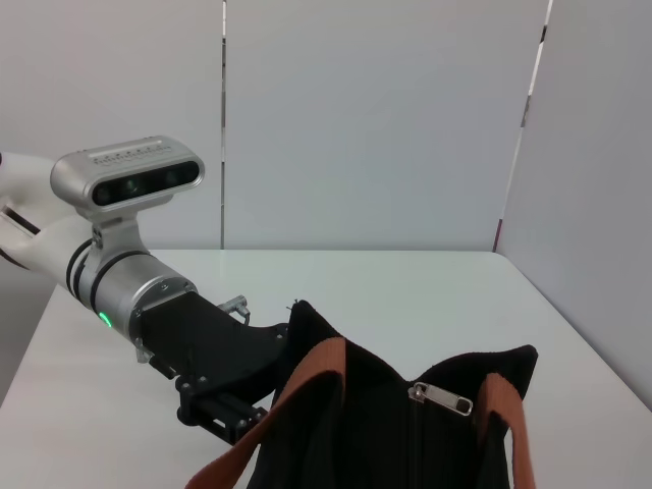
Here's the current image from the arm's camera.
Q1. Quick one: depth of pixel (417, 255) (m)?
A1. 0.88 m

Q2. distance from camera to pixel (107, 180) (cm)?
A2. 35 cm

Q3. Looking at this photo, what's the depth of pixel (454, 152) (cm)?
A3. 84 cm

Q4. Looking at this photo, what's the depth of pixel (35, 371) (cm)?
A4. 57 cm

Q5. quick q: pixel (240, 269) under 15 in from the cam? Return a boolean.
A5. false

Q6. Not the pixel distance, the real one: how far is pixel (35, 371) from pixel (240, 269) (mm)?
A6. 278 mm

